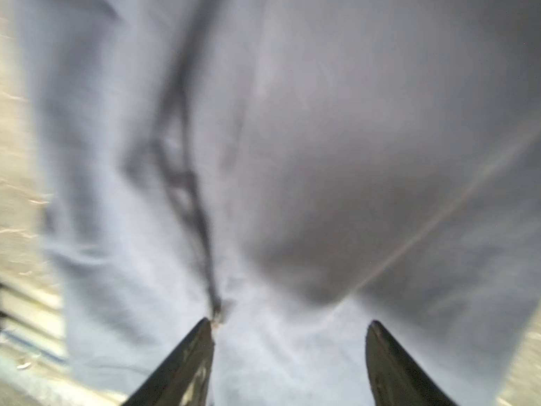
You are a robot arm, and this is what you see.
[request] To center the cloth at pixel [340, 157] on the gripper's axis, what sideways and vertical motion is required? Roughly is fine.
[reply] 0.02 m right, then 0.06 m up
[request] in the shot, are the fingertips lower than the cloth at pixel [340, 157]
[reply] yes
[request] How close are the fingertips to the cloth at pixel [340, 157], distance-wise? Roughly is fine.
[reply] roughly 0.07 m
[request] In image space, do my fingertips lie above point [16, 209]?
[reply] no
